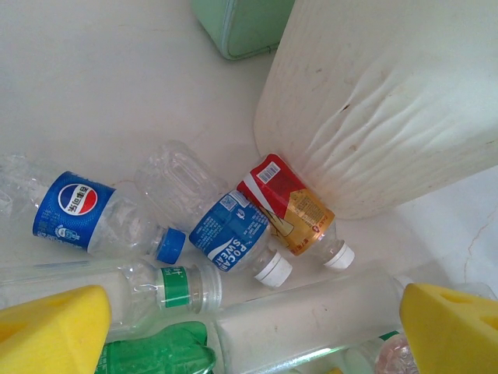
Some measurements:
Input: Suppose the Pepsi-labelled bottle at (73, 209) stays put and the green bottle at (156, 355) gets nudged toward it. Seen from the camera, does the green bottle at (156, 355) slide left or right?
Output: left
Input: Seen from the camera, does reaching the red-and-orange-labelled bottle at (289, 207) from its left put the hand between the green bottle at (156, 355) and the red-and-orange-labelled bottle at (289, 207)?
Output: yes
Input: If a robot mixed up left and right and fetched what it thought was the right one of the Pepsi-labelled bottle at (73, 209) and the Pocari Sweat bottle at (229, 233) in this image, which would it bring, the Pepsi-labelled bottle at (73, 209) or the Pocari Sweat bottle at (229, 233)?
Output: the Pepsi-labelled bottle
